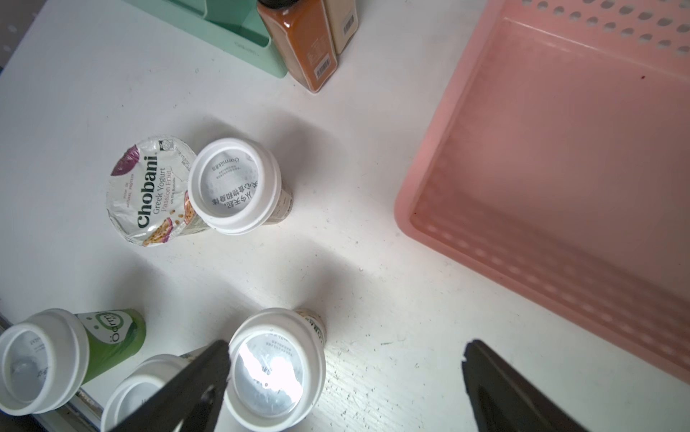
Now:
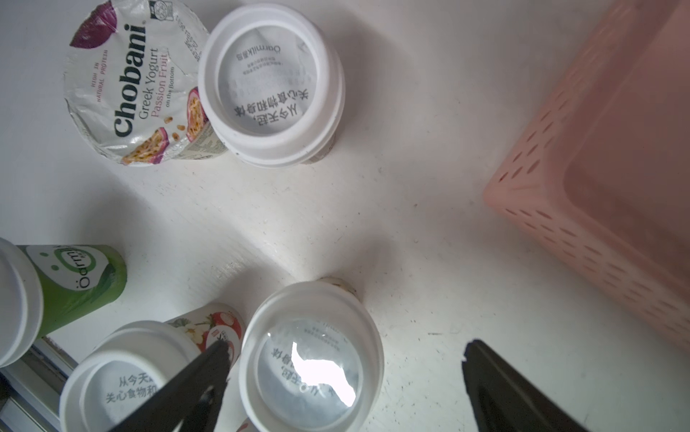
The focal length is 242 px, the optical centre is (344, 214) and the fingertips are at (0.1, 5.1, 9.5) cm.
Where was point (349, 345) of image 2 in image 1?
[296, 350]
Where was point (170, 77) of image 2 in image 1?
[172, 184]
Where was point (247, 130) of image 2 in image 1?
[219, 213]
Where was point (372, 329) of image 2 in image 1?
[311, 336]
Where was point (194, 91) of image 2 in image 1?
[188, 191]
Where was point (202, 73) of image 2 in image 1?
[190, 182]
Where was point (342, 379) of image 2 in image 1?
[293, 376]
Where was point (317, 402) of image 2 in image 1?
[276, 396]
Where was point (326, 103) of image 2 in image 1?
[266, 189]
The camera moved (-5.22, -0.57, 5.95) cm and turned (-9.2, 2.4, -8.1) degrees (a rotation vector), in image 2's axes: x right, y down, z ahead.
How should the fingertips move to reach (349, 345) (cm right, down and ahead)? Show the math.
Match in image 1: (296, 350)
Lens distortion: small
Corrected for the turn = (296, 350) rotated by (9.2, -2.4, 8.1) degrees = (274, 296)
Parallax in x = 274 − 349 = -75 px
Pixels from centre = 274 − 344 = -70 px
Depth = (focal length × move right − pixels from centre × move ahead) / parallax = (242 × (-5.22) − (-70) × 5.95) / (-75) = (-1263.24 − (-416.5)) / (-75) = -846.74 / (-75) = 11.3 cm
Right of the camera ≈ 0.2 cm
Down from the camera ≈ 5.7 cm
Offset = (right, down, depth) − fingertips = (0.2, 5.7, 11.3) − (0.1, 5.1, 9.5) = (0.1, 0.6, 1.8) cm
Between the fingers? maybe
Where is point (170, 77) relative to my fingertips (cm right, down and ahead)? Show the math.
Match in image 1: (172, 184)
Lens distortion: small, but non-square pixels can throw off triangulation
Estimated depth ≈ 14.3 cm
Right of the camera ≈ -10.4 cm
Down from the camera ≈ -7.5 cm
Offset = (right, down, depth) − fingertips = (-10.4, -7.5, 14.3) − (0.1, 5.1, 9.5) = (-10.5, -12.6, 4.8) cm
Between the fingers? no
